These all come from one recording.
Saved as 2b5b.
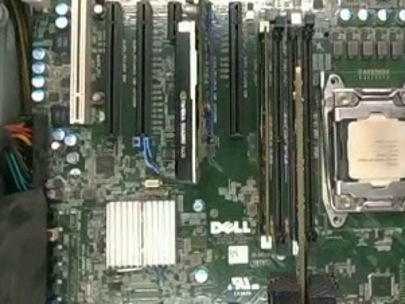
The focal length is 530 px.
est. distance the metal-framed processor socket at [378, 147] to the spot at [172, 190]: 14 cm
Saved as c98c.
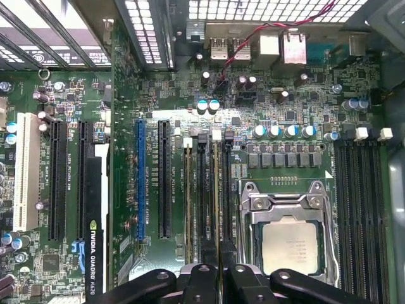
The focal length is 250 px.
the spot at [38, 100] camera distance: 19 cm
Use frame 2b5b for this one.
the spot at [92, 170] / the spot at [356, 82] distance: 19 cm
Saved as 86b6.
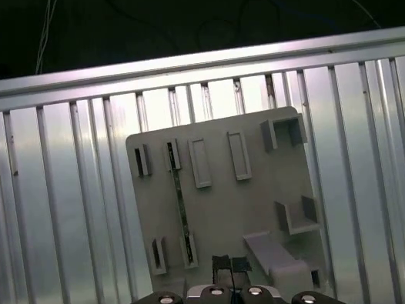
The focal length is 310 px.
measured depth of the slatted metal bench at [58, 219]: 37 cm
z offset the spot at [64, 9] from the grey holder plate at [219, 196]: 86 cm
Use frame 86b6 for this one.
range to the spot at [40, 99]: 37 cm
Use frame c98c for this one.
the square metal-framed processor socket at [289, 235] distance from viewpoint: 19 cm
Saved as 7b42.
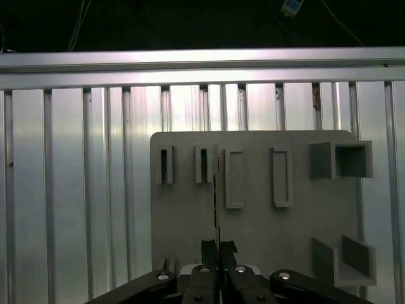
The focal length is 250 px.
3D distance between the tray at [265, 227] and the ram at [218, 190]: 6 cm
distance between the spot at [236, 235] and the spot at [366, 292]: 15 cm
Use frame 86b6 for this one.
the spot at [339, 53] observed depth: 37 cm
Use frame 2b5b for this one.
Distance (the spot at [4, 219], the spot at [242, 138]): 15 cm
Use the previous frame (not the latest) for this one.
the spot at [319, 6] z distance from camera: 121 cm
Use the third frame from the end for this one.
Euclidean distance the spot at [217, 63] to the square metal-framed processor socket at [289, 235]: 15 cm
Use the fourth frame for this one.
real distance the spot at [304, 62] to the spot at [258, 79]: 5 cm
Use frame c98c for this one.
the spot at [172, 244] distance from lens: 19 cm
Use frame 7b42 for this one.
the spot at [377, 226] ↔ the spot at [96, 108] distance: 32 cm
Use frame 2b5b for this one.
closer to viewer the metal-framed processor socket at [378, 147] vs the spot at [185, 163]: the spot at [185, 163]
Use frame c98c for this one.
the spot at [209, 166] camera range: 20 cm
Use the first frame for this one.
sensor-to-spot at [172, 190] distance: 36 cm
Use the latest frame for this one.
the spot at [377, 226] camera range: 26 cm
